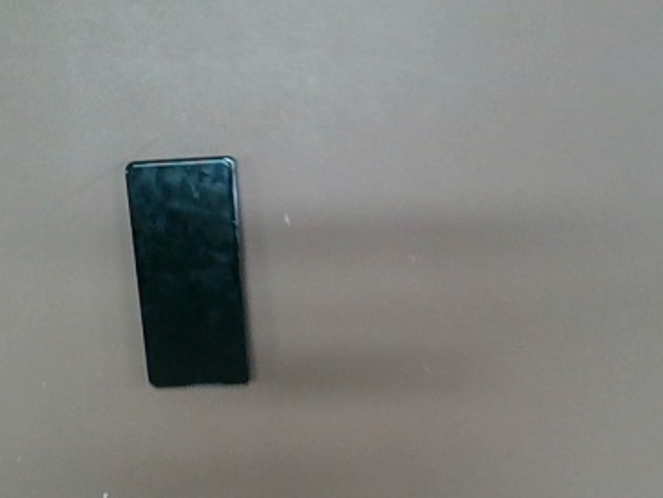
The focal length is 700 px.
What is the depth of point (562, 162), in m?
0.46
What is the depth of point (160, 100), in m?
0.45
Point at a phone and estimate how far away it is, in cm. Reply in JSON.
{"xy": [183, 201], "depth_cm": 45.8}
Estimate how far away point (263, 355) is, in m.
0.50
